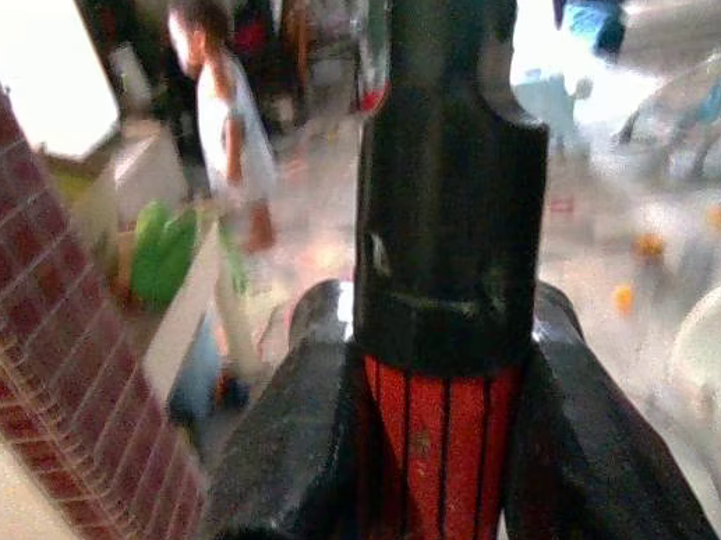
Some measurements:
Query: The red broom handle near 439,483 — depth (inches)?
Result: 2.9 in
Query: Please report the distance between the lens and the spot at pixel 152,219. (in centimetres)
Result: 115.5 cm
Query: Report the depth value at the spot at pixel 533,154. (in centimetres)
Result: 6.5 cm
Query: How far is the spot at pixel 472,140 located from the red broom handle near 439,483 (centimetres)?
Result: 4.3 cm
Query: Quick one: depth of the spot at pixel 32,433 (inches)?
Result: 21.8 in
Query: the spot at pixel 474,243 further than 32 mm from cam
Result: yep
